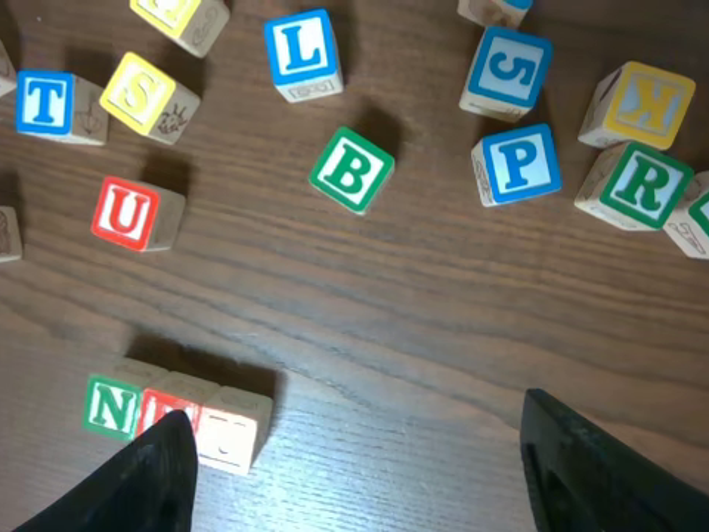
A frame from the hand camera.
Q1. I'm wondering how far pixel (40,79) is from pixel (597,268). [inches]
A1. 11.4 inches

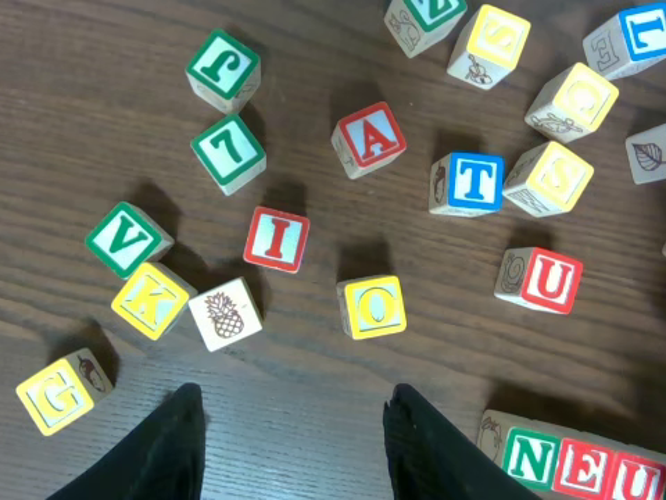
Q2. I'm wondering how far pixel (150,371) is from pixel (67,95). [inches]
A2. 6.7 inches

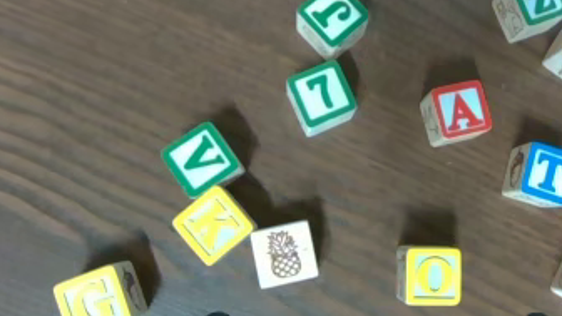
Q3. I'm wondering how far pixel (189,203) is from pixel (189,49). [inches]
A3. 3.5 inches

